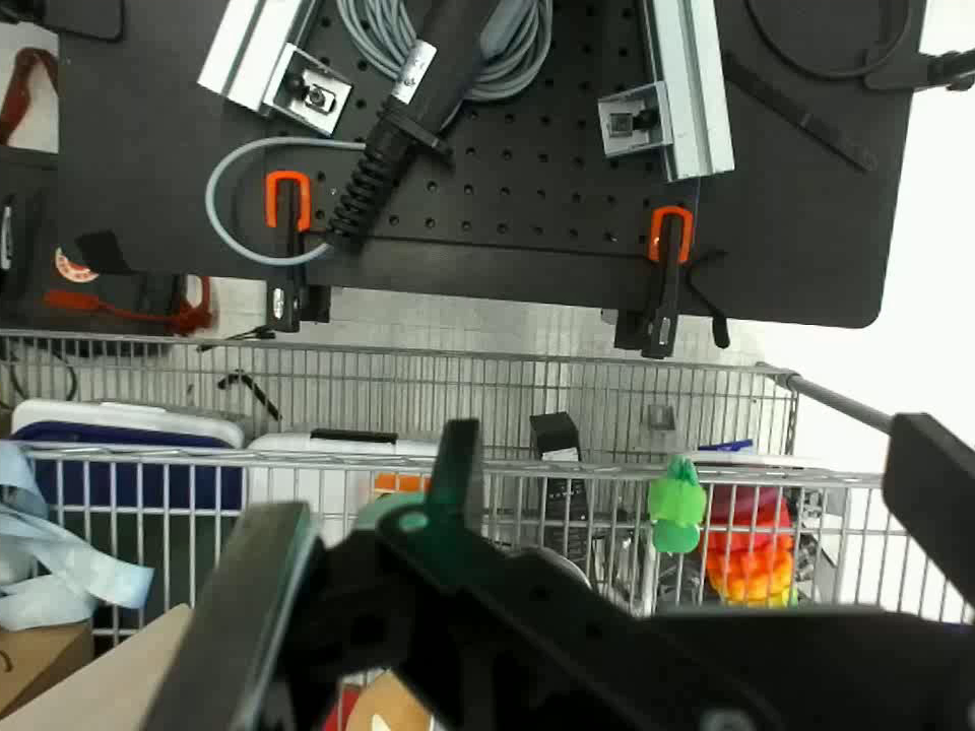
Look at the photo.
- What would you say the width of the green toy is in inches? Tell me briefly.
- Around 1.8 inches, I'd say.
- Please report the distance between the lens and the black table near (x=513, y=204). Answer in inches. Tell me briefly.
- 21.3 inches or so.
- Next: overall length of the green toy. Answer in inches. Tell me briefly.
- I'd put the green toy at 3.1 inches.
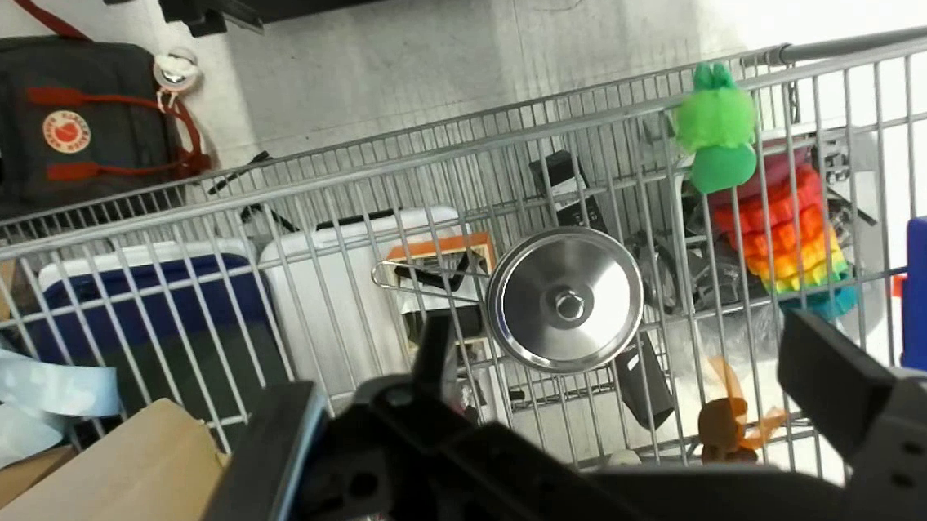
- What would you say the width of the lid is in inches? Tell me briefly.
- Around 4.0 inches, I'd say.
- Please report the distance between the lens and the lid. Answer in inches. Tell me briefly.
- 15.2 inches or so.
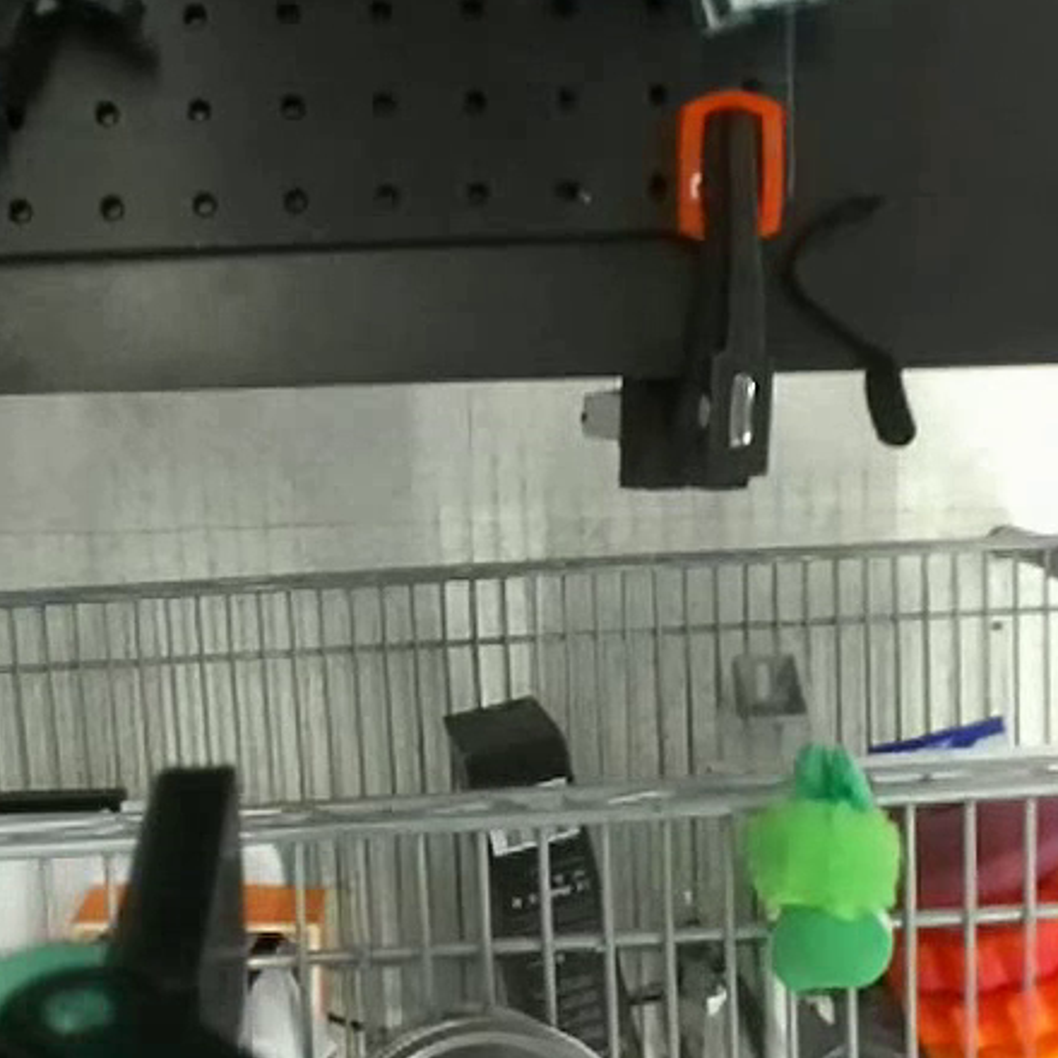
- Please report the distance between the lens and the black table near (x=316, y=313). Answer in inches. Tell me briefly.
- 20.2 inches or so.
